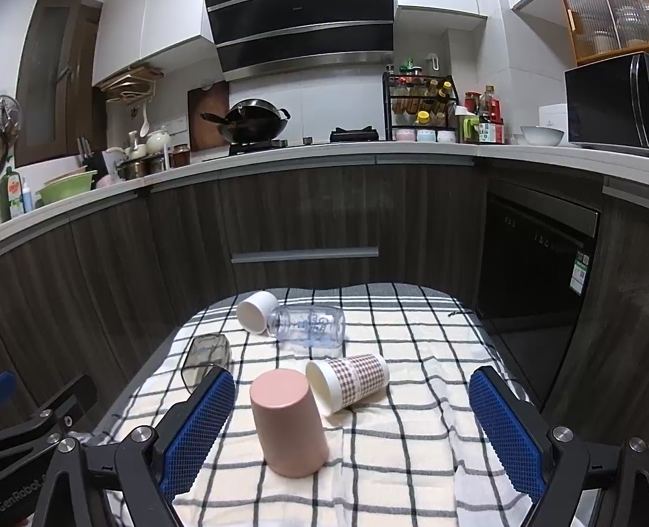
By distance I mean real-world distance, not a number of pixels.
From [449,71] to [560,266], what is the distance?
1228 mm

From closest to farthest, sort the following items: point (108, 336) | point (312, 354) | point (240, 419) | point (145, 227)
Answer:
point (240, 419), point (312, 354), point (108, 336), point (145, 227)

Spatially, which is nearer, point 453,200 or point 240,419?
point 240,419

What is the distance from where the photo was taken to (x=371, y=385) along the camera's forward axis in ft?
1.183

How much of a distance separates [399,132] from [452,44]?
0.622m

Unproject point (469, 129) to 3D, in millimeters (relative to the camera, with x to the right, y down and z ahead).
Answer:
(573, -559, 1057)

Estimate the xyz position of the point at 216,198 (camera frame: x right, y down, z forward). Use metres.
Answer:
(-0.429, -0.261, 1.142)

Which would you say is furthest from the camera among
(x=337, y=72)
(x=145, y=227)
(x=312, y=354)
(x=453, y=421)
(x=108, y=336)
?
(x=337, y=72)

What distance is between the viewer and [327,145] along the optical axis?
100.4 cm

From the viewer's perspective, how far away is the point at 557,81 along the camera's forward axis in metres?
0.822

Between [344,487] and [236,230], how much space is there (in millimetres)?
1064

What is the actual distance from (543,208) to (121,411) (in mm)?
964

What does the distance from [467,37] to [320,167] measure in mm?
1107

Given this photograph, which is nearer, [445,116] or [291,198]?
[291,198]

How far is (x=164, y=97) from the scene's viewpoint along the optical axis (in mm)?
1497

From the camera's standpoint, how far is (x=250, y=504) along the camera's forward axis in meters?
0.233

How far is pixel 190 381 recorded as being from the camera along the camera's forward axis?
433mm

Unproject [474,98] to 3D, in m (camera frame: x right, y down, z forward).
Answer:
(0.680, -0.796, 1.158)

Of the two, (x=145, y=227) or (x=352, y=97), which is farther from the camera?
(x=352, y=97)

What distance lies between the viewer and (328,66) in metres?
1.394

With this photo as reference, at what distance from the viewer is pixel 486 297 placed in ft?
3.387

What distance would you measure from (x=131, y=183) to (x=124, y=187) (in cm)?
4.7

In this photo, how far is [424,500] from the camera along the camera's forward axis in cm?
22.3
